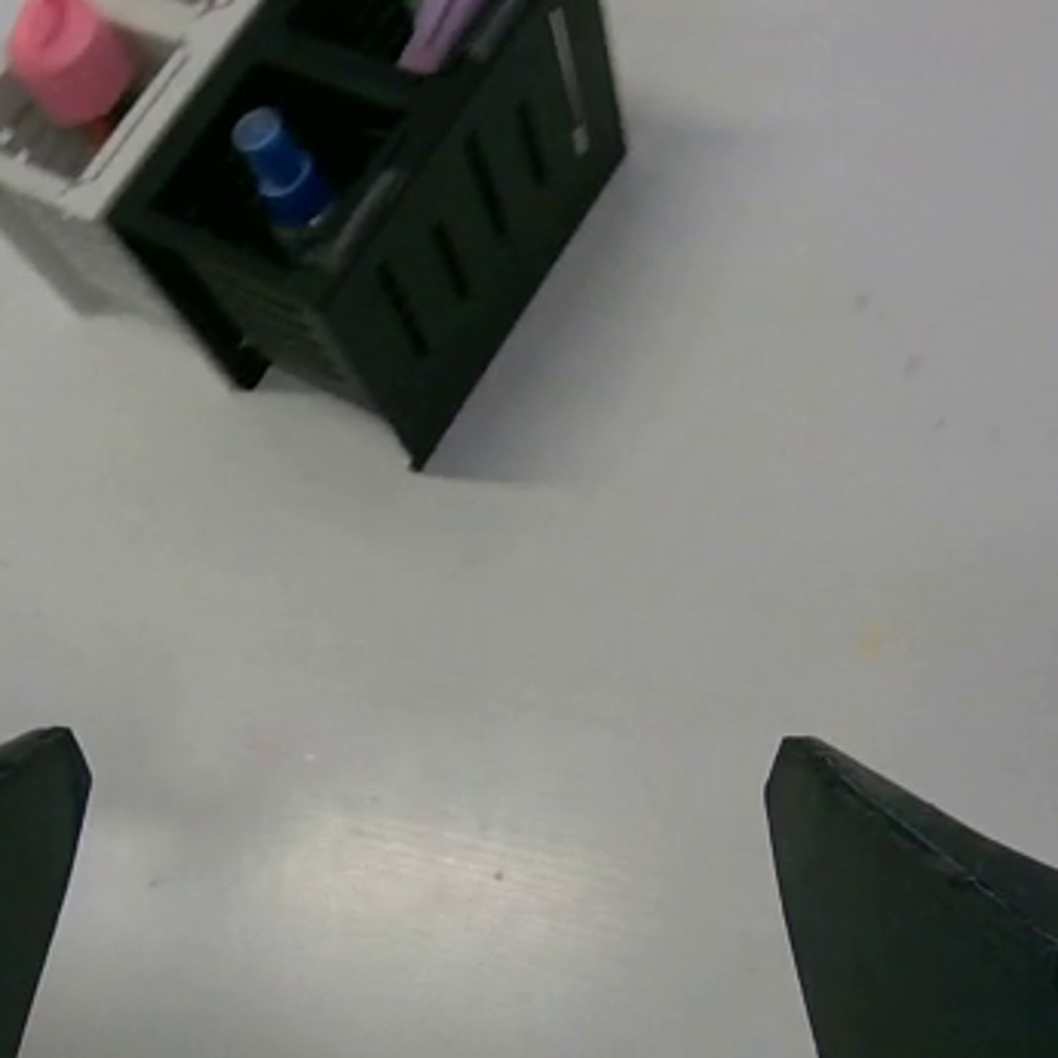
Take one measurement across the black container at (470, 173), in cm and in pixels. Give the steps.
Real size ≈ 16.1 cm
Edges: (237, 44), (560, 251)
Apparent size = sqrt((560 - 237)^2 + (251 - 44)^2) = 384 px
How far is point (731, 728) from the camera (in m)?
0.462
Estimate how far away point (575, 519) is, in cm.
50.8
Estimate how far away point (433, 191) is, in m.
0.443
